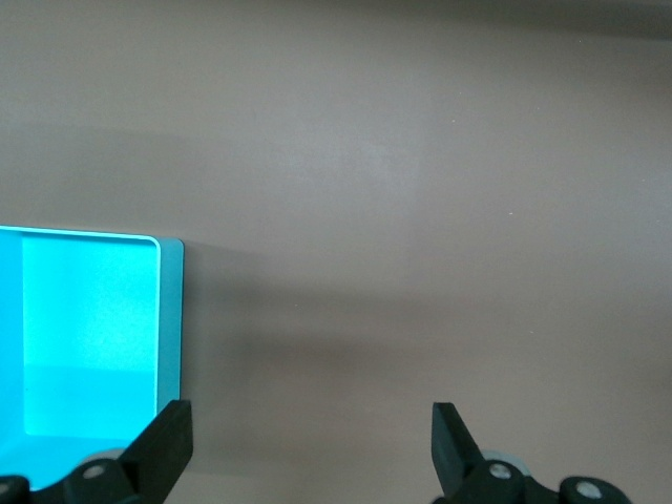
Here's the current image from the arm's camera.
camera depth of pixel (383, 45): 53.8 cm
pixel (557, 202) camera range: 56.6 cm
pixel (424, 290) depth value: 57.8 cm
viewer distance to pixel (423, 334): 58.5 cm
